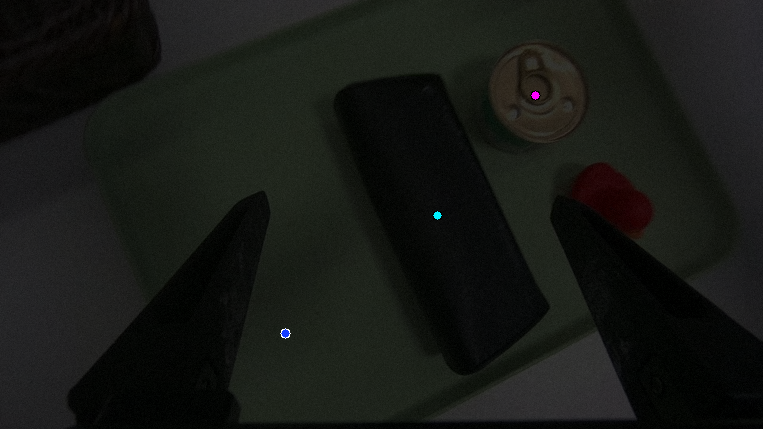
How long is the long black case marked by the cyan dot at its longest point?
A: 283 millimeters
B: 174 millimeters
B
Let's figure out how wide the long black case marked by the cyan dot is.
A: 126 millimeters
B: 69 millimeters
B
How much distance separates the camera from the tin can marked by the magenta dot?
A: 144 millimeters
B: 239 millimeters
B
